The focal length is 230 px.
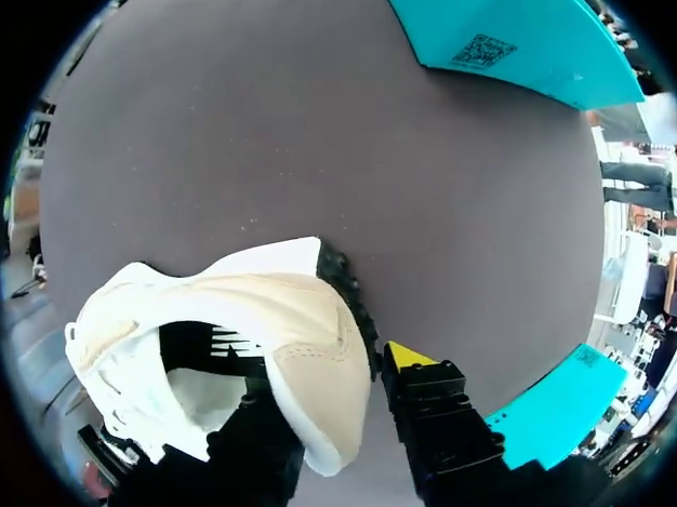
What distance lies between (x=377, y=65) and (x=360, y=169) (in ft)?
0.298

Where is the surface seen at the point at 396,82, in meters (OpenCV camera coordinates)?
(0.040, -0.129, 0.132)

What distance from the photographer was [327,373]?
0.068 meters

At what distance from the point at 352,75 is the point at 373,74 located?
16 millimetres

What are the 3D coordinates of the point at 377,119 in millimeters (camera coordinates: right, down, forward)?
(26, -94, 138)

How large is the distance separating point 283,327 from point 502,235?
184mm

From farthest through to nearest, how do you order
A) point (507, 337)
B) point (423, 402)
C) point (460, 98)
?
point (507, 337) → point (460, 98) → point (423, 402)

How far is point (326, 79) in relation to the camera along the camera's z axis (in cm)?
13.0

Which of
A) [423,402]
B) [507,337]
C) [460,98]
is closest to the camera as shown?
[423,402]

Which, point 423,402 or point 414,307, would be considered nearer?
point 423,402

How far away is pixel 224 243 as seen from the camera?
14.7 centimetres

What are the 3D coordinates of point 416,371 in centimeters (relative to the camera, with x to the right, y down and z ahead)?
(3.1, 4.7, 7.8)

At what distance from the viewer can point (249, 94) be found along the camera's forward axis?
12.8cm

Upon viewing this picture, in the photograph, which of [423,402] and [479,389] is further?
[479,389]

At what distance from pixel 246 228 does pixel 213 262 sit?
0.118ft

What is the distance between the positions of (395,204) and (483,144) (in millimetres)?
98

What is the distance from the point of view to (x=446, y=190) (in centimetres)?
14.9

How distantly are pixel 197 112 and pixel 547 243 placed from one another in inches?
13.62

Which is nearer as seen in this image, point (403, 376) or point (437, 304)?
point (403, 376)

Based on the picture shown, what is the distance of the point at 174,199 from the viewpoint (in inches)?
5.44

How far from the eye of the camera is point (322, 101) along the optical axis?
13.3cm

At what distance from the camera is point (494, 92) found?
0.133 meters

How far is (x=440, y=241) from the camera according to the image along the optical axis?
15.6 centimetres
